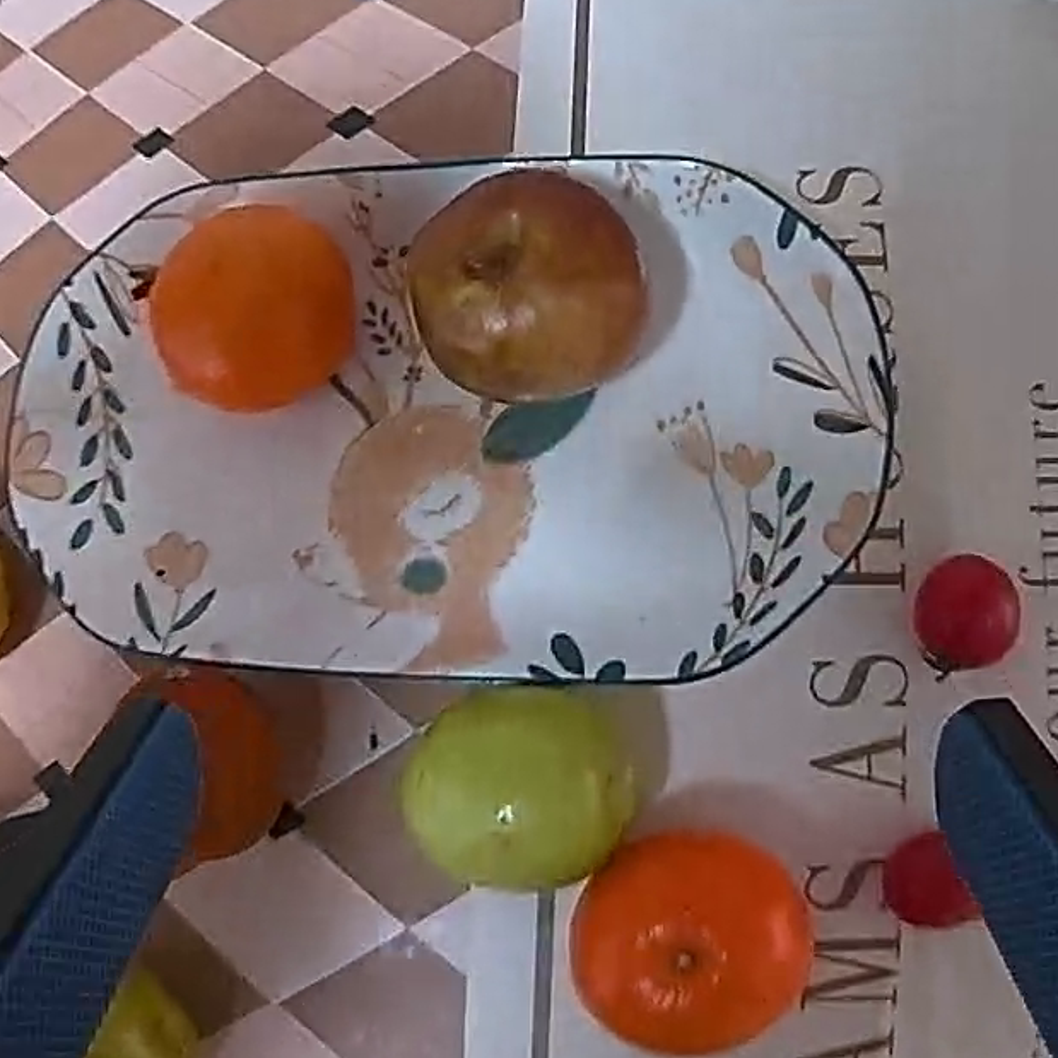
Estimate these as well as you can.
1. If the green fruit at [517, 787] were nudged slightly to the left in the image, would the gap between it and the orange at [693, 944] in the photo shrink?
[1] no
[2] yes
[1] no
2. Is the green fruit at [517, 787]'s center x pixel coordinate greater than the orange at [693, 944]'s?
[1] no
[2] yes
[1] no
